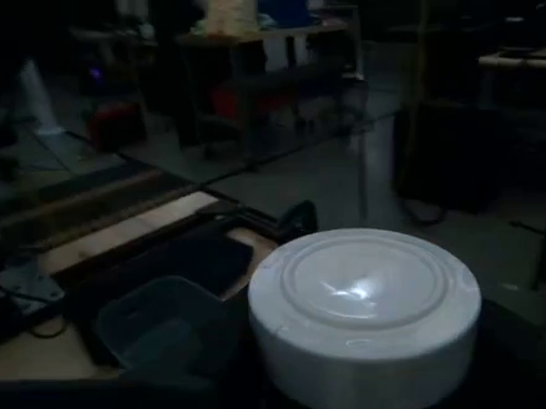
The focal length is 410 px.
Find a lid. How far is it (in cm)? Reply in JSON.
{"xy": [352, 288], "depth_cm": 7.5}
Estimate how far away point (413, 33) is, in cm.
236.8
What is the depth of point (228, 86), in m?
2.932
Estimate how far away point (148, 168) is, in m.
3.182
